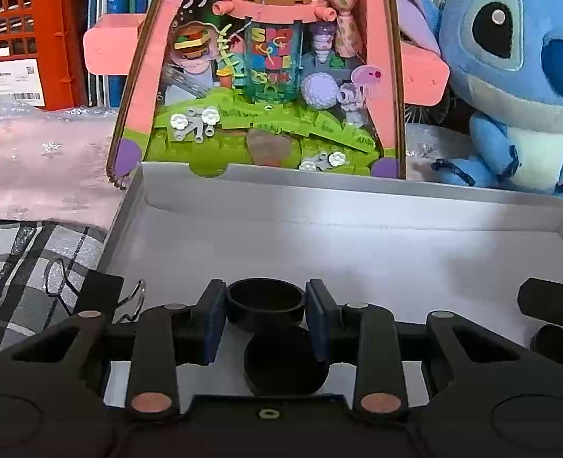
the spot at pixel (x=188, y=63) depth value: 19.7 centimetres.
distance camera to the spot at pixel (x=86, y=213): 20.0 centimetres.
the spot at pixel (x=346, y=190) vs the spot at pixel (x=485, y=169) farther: The spot at pixel (x=485, y=169).
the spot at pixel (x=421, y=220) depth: 21.9 centimetres.
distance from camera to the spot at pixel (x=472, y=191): 21.6 centimetres.
